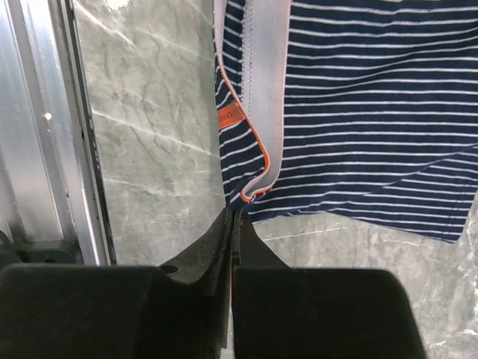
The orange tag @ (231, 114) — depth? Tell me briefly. Roughly 17 cm.
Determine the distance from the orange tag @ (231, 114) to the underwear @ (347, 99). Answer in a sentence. My estimate is 8 cm.
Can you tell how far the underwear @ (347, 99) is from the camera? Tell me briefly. Roughly 19 cm from the viewpoint.
